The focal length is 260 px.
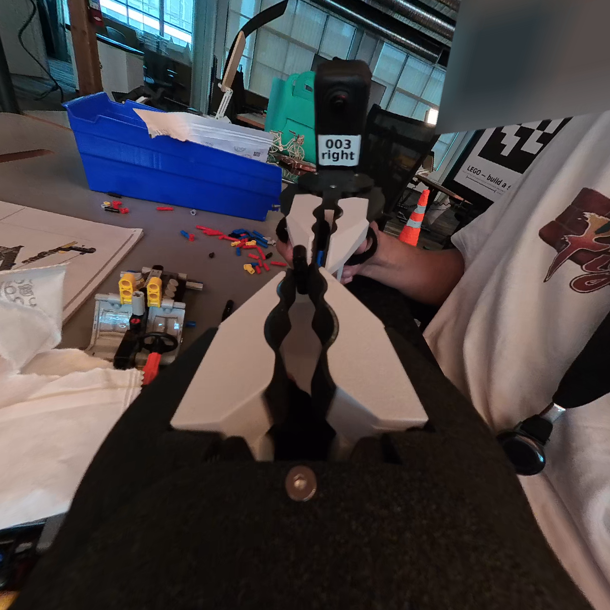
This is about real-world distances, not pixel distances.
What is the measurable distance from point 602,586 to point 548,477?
2.28 inches

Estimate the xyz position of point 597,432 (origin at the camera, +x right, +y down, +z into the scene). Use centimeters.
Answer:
(19.9, 8.7, 17.4)

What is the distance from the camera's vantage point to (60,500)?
9.7 cm

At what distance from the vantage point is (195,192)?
1.365 ft

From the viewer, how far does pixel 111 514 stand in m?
0.049

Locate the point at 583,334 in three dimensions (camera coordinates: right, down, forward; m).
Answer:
(0.218, 0.023, 0.201)

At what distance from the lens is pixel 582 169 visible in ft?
0.786

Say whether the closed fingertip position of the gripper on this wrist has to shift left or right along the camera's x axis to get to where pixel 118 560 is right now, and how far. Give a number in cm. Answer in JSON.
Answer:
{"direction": "left", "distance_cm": 3.0}

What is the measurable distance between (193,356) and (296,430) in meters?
0.137

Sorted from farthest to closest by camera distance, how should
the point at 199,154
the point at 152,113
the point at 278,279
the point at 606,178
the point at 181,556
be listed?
the point at 199,154
the point at 152,113
the point at 606,178
the point at 278,279
the point at 181,556

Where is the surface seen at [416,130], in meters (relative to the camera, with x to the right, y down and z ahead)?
(0.482, -0.752, 1.102)

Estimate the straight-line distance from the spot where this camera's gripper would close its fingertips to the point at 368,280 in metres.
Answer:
0.262

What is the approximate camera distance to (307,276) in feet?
0.448

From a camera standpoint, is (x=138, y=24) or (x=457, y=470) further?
(x=138, y=24)

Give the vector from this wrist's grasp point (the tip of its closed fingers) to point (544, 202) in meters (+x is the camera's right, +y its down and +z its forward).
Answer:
(0.239, -0.088, 0.103)

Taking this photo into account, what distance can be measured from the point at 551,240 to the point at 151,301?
1.155ft

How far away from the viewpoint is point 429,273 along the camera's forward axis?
1.268 feet

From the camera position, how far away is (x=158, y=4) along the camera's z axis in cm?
459.5

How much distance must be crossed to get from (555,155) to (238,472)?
410 mm

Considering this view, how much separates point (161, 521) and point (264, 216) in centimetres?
48.3

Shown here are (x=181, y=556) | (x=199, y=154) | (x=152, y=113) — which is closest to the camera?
(x=181, y=556)

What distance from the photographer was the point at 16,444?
0.108 metres

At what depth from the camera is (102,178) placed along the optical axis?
0.368 m

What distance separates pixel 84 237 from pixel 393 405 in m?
0.360

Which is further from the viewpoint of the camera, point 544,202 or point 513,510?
point 544,202

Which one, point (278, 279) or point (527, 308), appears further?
point (527, 308)

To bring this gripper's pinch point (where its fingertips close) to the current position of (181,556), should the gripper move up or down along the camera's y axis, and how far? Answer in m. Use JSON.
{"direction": "down", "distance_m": 0.055}
